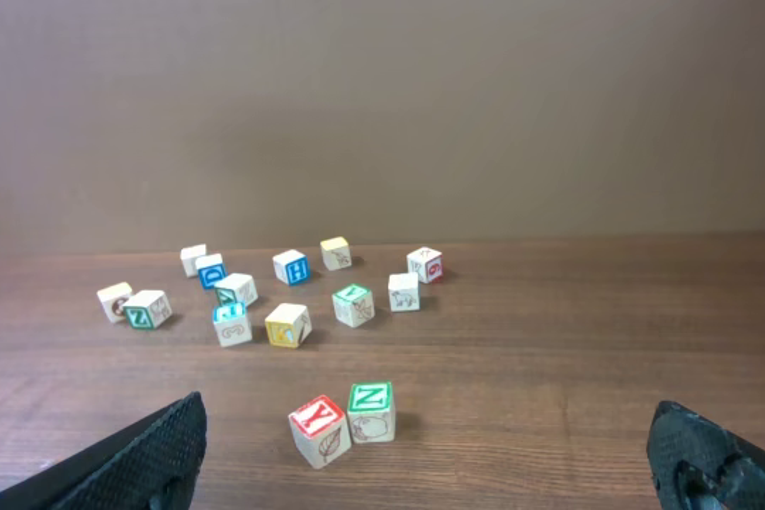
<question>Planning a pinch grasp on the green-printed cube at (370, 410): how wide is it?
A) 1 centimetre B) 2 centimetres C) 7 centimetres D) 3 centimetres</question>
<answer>D) 3 centimetres</answer>
